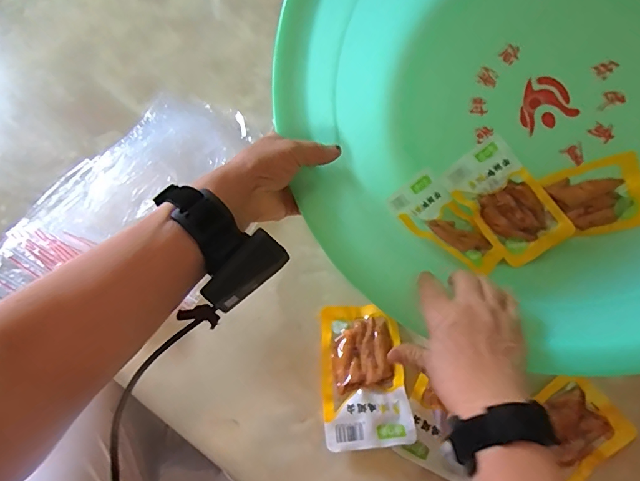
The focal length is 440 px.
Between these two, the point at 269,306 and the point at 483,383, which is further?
the point at 269,306

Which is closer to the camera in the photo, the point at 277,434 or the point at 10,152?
the point at 277,434

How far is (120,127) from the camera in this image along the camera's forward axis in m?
0.623

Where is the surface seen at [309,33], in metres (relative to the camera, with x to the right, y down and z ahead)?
(-0.009, -0.191, 0.401)

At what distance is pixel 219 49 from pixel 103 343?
58.0 cm

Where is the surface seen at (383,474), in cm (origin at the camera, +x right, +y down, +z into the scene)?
(5.9, 21.7, 40.5)

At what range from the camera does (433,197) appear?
535 millimetres

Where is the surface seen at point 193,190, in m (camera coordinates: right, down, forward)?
(-0.101, -0.039, 0.346)

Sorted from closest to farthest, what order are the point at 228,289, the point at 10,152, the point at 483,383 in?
the point at 483,383
the point at 228,289
the point at 10,152

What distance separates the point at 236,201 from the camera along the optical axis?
1.184 feet

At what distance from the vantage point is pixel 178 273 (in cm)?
32.3

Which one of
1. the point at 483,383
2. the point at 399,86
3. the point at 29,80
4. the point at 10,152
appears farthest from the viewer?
the point at 29,80

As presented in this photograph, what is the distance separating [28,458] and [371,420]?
0.272 metres

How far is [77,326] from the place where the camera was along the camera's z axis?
278 millimetres

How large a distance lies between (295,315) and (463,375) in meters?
0.209

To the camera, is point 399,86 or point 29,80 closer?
point 399,86

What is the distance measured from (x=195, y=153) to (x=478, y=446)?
0.460 metres

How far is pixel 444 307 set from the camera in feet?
1.179

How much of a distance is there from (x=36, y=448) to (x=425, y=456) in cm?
31.8

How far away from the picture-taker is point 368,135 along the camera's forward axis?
500mm

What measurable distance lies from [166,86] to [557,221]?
56.8 cm

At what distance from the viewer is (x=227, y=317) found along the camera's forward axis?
18.40 inches

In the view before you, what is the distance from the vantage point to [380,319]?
468mm
